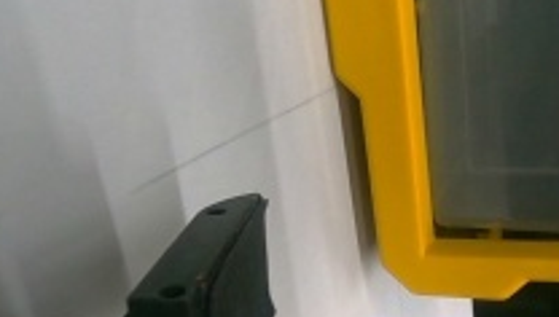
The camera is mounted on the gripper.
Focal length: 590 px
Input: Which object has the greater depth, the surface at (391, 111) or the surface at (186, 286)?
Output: The surface at (391, 111).
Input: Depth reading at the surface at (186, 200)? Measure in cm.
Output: About 12.5 centimetres.
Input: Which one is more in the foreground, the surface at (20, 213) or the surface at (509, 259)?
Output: The surface at (20, 213).
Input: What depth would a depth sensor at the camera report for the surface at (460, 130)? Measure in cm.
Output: About 18.4 centimetres.
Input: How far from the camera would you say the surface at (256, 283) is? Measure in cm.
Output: About 9.0 centimetres.
